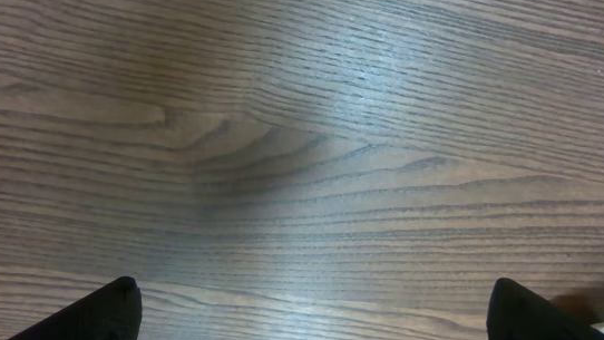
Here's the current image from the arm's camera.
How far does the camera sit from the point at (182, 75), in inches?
Estimated at 8.7 in.
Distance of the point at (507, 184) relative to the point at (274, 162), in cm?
~16.9 cm
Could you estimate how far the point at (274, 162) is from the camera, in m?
0.241 m.
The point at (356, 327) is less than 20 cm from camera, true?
no
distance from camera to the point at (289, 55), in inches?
Around 8.8 in.
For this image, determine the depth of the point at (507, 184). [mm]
Around 258 mm.
